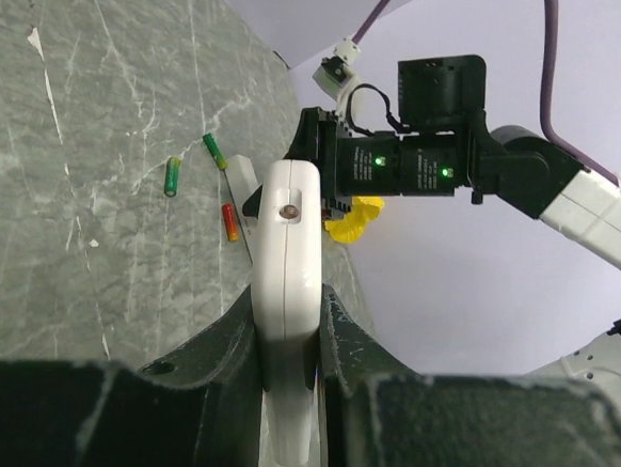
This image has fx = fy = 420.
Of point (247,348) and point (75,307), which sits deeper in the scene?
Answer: Point (75,307).
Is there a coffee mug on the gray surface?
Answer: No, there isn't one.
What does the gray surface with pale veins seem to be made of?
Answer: It seems to be made of marble or a marble-look material.
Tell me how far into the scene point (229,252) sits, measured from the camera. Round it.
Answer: 45 centimeters.
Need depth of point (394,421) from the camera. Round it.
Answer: 3 centimeters.
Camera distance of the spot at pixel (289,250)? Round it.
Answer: 10 centimeters.
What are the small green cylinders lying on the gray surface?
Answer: They look like batteries.
